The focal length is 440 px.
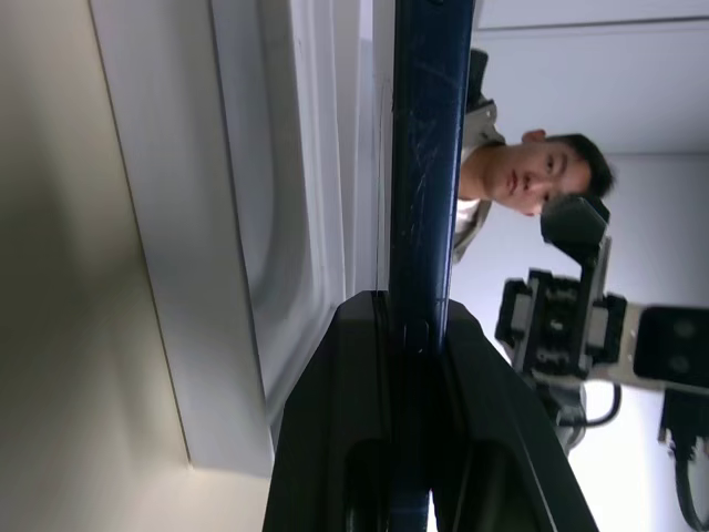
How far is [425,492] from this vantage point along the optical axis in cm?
7.3

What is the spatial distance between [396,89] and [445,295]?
33mm

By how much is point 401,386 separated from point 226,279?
49 mm

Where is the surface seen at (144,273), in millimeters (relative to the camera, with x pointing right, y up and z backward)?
(-47, -1, -96)

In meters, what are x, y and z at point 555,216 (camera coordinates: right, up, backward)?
(0.106, 0.028, -0.231)

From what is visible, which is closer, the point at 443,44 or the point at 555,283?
the point at 443,44

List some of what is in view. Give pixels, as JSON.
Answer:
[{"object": "person", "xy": [521, 176]}]

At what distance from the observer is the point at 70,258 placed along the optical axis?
0.268ft

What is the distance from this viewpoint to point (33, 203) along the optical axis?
7.4cm

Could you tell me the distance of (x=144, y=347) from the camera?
101 mm

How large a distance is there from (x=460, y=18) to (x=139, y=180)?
0.07 m

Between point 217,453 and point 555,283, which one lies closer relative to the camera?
point 217,453

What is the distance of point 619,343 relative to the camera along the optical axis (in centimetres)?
23.1

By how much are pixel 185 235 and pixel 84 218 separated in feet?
0.06

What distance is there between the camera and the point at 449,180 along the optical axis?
66 mm

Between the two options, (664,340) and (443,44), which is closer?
(443,44)

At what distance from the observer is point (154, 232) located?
9.4 centimetres

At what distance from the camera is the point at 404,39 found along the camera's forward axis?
62 millimetres
